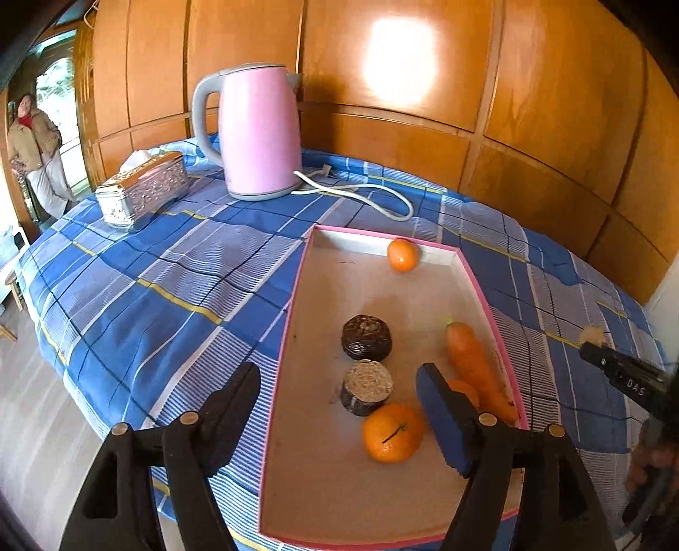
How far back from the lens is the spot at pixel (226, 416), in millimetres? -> About 71 mm from the camera.
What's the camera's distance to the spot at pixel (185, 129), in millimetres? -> That's 580 mm.
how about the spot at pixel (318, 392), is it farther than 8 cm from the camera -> yes
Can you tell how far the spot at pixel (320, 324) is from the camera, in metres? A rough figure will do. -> Depth: 0.24 m.
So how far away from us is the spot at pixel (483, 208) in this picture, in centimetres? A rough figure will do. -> Roughly 46 cm.
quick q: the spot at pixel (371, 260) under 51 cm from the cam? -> yes
